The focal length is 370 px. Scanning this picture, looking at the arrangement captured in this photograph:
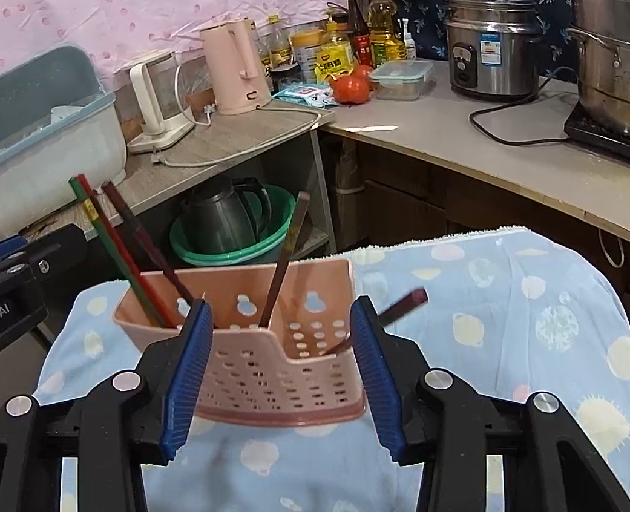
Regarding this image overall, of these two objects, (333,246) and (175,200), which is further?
(333,246)

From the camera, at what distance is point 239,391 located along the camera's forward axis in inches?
11.74

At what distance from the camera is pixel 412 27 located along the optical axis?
115.9 centimetres

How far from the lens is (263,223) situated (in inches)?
38.18

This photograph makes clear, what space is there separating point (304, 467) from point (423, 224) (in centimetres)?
74.4

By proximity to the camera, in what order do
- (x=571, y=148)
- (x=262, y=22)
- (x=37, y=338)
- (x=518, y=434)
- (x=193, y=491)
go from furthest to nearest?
(x=262, y=22)
(x=37, y=338)
(x=571, y=148)
(x=193, y=491)
(x=518, y=434)

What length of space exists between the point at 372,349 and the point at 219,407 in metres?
0.278

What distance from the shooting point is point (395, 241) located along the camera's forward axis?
3.505 ft

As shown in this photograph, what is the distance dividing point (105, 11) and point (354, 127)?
26.97 inches

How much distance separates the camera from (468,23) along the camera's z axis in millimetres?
691

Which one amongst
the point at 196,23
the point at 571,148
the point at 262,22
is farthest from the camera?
the point at 262,22

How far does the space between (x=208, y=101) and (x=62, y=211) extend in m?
0.537

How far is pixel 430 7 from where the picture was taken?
40.40 inches

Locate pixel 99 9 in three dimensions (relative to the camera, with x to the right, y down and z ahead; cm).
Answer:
(-51.9, -59.2, 65.6)

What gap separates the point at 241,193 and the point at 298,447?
27.75 inches

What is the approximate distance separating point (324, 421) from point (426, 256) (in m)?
0.246

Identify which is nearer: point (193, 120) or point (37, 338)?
point (37, 338)

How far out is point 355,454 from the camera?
0.967 ft

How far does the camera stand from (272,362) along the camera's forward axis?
0.264 m

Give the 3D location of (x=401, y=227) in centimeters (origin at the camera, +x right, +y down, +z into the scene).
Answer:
(23.9, -7.4, 101.4)

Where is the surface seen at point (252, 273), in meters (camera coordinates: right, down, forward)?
(-0.050, 0.014, 0.296)

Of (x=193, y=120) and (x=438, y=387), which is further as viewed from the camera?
(x=193, y=120)

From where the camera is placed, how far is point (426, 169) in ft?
2.696
